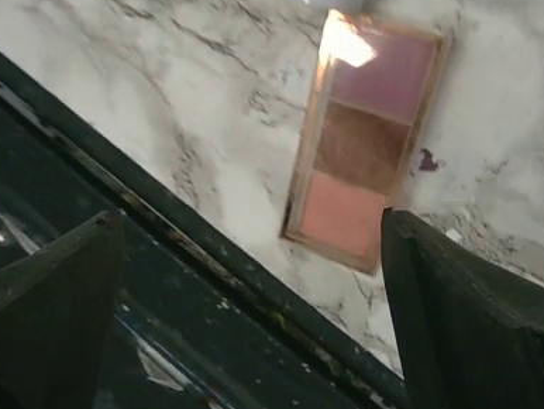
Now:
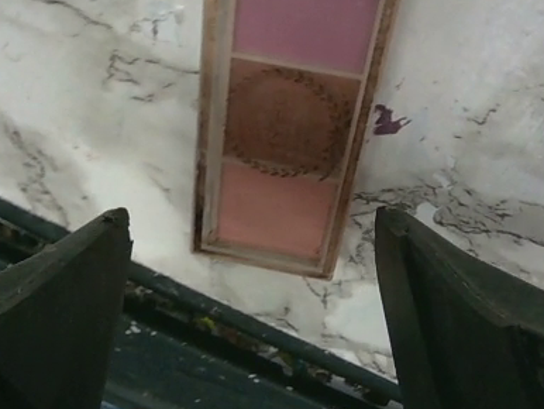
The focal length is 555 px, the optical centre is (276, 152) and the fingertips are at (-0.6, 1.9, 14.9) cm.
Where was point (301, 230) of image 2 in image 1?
[358, 233]
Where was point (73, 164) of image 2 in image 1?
[212, 163]
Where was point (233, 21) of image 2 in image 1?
[333, 77]
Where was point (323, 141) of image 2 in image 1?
[380, 167]
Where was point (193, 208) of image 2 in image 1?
[285, 204]
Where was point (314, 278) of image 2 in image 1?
[363, 275]
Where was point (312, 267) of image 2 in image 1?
[361, 264]
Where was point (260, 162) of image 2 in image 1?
[336, 176]
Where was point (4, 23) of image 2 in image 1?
[193, 63]
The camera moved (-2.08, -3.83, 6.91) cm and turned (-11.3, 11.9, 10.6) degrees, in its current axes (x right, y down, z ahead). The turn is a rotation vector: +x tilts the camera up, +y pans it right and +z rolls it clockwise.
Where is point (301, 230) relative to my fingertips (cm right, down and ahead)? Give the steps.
Match in image 1: (358, 233)
Lens distortion: small
With the camera's turn undone = (358, 233) rotated by (11.3, -11.9, -10.6) degrees = (245, 117)
Shift in y = 117 - 230 = -113 px
Pixels from centre = 117 - 152 = -35 px
Depth = (focal length * move down - pixels from centre * move ahead) / shift = (555 * (-3.83) - (-35) * 6.91) / (-113) = (-2125.65 - (-241.85)) / (-113) = -1883.8 / (-113) = 16.7 cm
Right of the camera = (x - centre x) * depth / focal length = (301 - 276) * 16.7 / 555 = 0.8 cm
Down from the camera = (y - centre y) * depth / focal length = (230 - 152) * 16.7 / 555 = 2.3 cm
Offset = (right, down, depth) - fingertips = (0.8, 2.3, 16.7) - (-0.6, 1.9, 14.9) = (1.4, 0.4, 1.8) cm
Would closing now pinch that exact spot? maybe
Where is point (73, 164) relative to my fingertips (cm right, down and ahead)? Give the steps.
Match in image 1: (212, 163)
Lens distortion: small
With the camera's turn undone = (212, 163) rotated by (11.3, -11.9, -10.6) degrees = (82, 74)
Shift in y = 74 - 164 = -90 px
Pixels from centre = 74 - 152 = -78 px
Depth = (focal length * move down - pixels from centre * move ahead) / shift = (555 * (-3.83) - (-78) * 6.91) / (-90) = (-2125.65 - (-538.98)) / (-90) = -1586.67 / (-90) = 17.6 cm
Right of the camera = (x - centre x) * depth / focal length = (73 - 276) * 17.6 / 555 = -6.4 cm
Down from the camera = (y - centre y) * depth / focal length = (164 - 152) * 17.6 / 555 = 0.4 cm
Offset = (right, down, depth) - fingertips = (-6.4, 0.4, 17.6) - (-0.6, 1.9, 14.9) = (-5.8, -1.5, 2.7) cm
Would closing now pinch that exact spot? no
